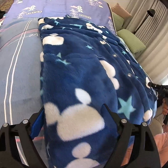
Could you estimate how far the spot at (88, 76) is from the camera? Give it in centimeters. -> 14.0 cm
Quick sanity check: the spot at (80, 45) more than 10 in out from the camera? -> no
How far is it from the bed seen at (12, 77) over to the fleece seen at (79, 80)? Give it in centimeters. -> 13.2 cm
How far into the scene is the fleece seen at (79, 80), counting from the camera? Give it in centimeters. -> 12.8 cm
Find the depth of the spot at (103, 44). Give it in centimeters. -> 25.9 cm
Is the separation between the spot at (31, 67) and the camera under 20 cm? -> yes
